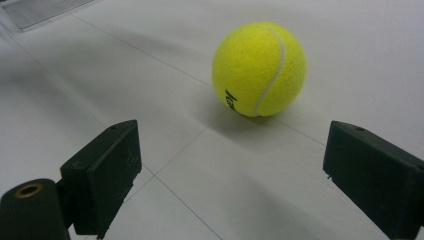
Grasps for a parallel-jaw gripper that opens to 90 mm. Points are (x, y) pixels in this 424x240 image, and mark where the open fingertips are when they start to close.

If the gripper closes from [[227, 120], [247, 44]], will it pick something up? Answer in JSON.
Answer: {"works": true}

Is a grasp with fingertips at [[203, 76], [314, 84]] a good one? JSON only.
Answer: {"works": true}

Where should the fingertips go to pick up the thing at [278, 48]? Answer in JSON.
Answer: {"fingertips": [[205, 62], [318, 96]]}

